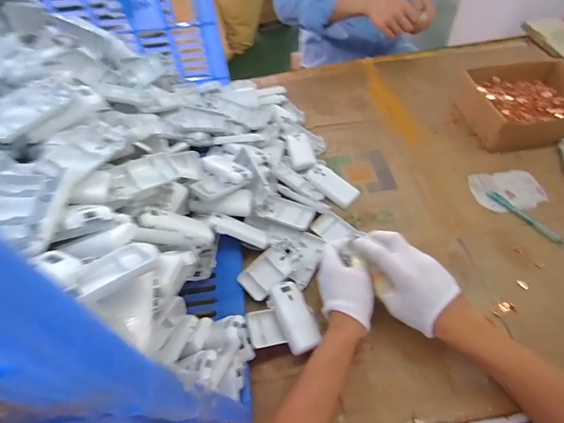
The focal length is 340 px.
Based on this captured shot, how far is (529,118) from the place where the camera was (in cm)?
64.2

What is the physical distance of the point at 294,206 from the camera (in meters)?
0.548

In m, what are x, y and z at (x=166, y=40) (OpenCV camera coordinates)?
(-0.216, -0.322, 0.647)

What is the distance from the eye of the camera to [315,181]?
1.913 ft

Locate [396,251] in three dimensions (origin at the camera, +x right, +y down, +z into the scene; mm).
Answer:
(141, 49, 410)

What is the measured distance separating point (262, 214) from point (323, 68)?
1.516ft

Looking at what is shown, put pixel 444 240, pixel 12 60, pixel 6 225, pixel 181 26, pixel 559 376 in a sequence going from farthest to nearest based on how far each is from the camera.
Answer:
pixel 181 26, pixel 444 240, pixel 12 60, pixel 559 376, pixel 6 225

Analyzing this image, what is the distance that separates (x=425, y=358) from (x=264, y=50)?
6.897 ft

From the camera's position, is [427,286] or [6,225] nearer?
[6,225]

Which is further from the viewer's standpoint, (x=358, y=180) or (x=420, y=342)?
(x=358, y=180)

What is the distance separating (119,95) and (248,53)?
1760mm

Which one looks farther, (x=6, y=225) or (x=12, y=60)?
(x=12, y=60)

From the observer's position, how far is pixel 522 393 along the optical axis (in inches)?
14.44

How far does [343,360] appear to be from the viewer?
0.385 m

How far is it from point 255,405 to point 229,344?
101 mm

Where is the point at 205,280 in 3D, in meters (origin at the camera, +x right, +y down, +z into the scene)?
(-0.109, 0.100, 0.490)

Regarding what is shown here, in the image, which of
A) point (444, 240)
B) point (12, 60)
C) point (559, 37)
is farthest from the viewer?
point (559, 37)

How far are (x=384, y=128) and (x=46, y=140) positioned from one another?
544 millimetres

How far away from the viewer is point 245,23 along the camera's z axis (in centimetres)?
192.8

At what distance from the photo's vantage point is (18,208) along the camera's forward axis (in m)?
0.318

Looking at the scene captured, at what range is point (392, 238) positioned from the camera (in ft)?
1.384

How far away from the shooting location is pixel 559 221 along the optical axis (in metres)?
0.507

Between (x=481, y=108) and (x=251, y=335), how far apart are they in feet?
1.877
